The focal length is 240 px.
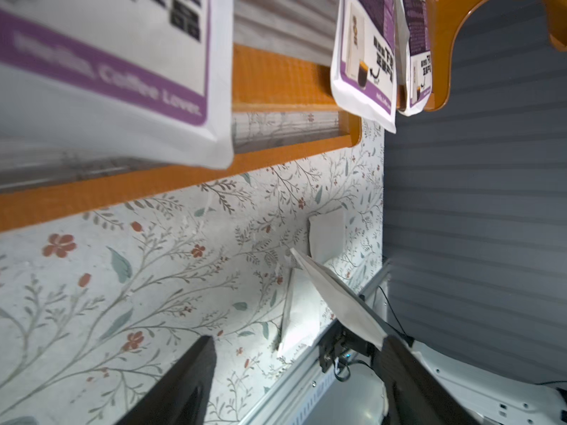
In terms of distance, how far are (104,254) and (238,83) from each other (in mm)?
183

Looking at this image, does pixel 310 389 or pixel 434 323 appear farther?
pixel 434 323

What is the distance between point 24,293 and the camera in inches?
6.50

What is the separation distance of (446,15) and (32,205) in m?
0.46

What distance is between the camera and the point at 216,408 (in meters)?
0.29

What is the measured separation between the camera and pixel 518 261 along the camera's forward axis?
541 mm

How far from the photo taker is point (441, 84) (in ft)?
1.06

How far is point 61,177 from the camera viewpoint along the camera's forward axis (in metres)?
0.17

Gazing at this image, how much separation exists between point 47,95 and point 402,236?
781 mm

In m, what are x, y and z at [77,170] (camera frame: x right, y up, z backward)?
(-0.145, 0.028, -0.177)

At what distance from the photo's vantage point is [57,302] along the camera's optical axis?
0.583ft

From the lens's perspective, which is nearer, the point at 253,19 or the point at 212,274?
the point at 253,19

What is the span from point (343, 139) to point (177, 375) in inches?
15.92

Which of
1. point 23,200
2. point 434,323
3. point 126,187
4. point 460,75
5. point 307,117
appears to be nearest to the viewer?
point 23,200

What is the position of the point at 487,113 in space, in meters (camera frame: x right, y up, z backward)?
(0.484, 0.220, -0.536)

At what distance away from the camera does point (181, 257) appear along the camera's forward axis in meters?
0.24

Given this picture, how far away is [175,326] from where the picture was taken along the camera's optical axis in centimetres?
24.3
